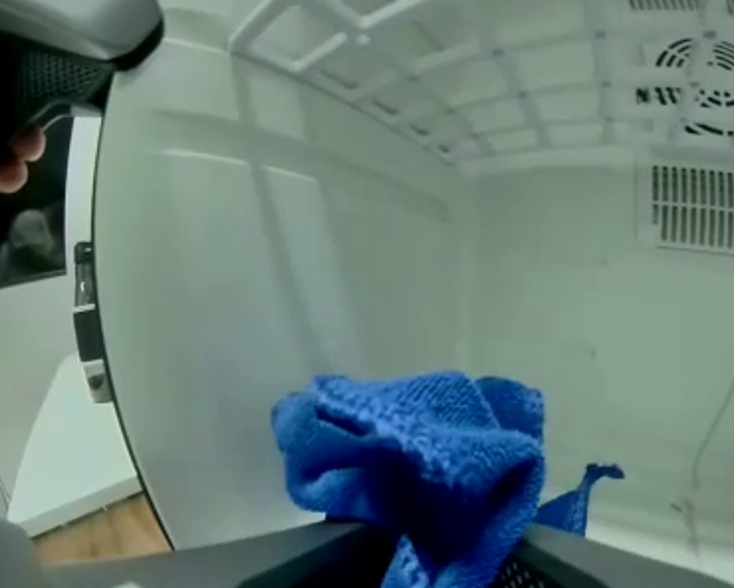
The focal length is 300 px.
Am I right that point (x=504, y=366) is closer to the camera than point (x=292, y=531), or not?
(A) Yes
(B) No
B
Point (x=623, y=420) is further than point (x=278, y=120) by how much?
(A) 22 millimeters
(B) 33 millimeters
A
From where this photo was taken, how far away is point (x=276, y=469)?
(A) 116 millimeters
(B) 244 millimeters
A
